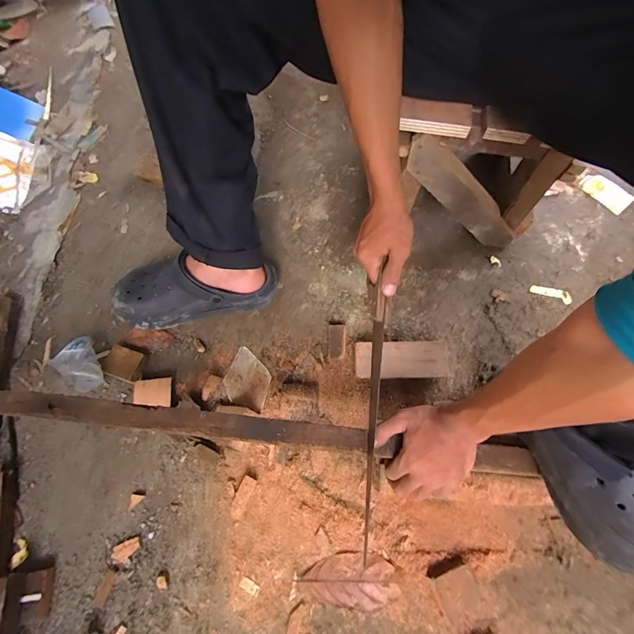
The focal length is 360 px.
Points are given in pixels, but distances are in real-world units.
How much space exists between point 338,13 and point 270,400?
49.9 centimetres

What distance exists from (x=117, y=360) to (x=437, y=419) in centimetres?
50.5

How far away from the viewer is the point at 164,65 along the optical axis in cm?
42.1

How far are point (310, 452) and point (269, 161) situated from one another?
0.601 meters

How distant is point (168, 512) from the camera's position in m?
0.537

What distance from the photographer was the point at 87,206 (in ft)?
2.415

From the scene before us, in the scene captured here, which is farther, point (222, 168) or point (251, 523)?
point (251, 523)

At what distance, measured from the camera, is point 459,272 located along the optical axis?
0.673 metres

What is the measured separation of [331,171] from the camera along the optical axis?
768mm

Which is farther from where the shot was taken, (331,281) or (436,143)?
(331,281)

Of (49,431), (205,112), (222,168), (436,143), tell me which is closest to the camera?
(205,112)

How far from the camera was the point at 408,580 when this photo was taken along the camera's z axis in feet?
1.640

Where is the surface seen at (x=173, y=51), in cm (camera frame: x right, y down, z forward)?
(-16.5, -30.4, 41.0)

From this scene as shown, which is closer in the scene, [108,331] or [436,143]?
[436,143]

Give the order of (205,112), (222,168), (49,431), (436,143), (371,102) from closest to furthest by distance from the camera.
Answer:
(371,102) < (205,112) < (222,168) < (436,143) < (49,431)

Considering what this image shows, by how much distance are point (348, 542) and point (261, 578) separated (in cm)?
13.1

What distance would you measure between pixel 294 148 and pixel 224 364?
0.501m

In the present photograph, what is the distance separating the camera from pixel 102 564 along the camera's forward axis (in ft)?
1.682

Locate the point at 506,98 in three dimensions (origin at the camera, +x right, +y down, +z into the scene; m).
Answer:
(0.202, -0.233, 0.381)

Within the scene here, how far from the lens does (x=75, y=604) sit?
1.630ft

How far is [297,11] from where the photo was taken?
1.382 feet

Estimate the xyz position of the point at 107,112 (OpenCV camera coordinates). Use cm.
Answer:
(-49.3, -48.2, 84.2)

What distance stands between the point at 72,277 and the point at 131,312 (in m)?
0.203
